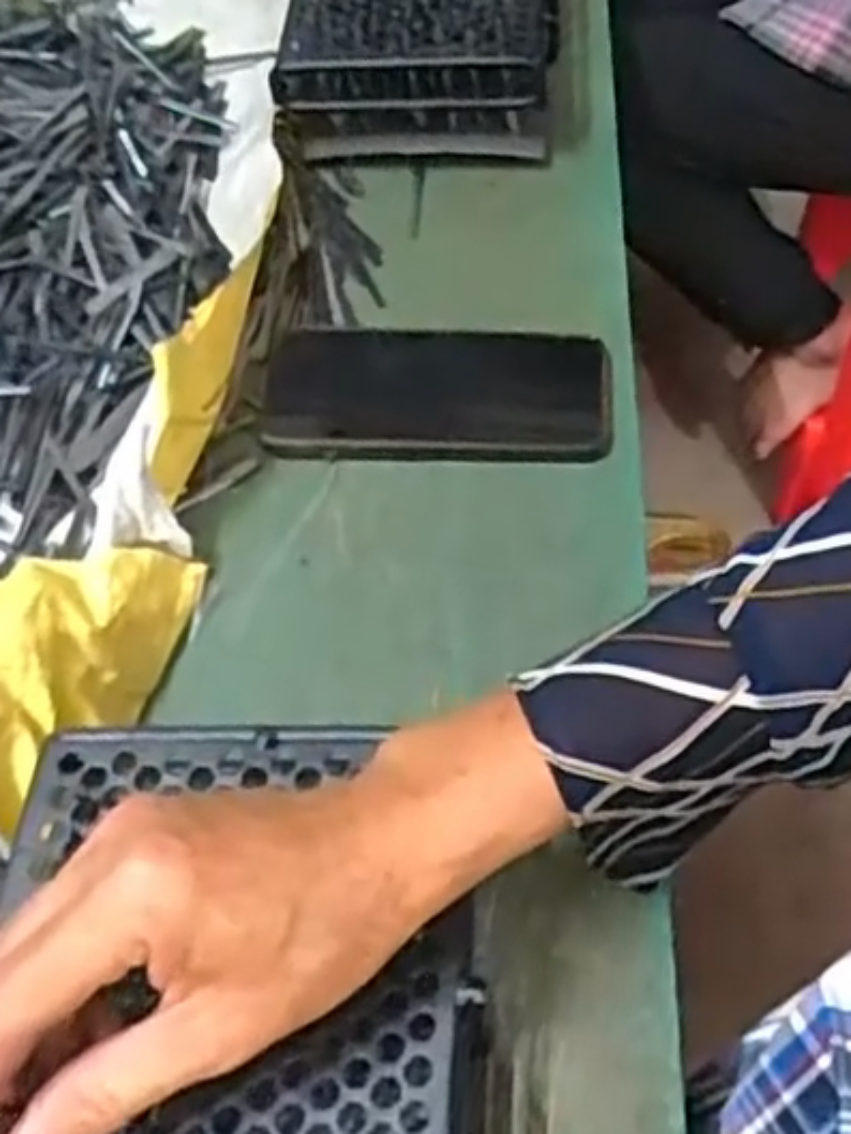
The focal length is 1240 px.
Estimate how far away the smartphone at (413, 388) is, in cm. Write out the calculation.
Edges: (262, 394), (611, 401)
Actual span parallel to the image plane ≈ 17.0 cm
Span in pixels = sqrt((611 - 262)^2 + (401 - 394)^2) = 349 px
Distance from the camera = focal length * actual span / span in pixels = 1240 * 17.0 / 349 = 60.4 cm
